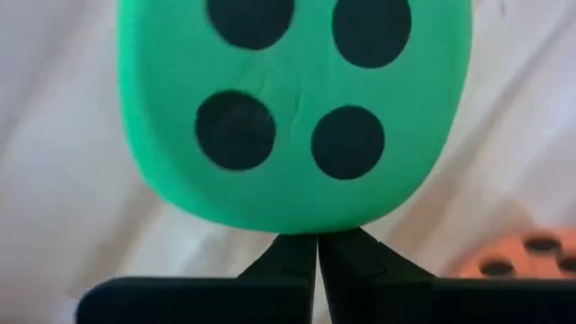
Looking through the camera, pixel (405, 43) is about 6.4 cm away.
From the viewpoint of this photo, pixel (171, 230) is 15.2 cm away.
Pixel (96, 159) lies at a distance from pixel (202, 28) of about 11.1 cm.
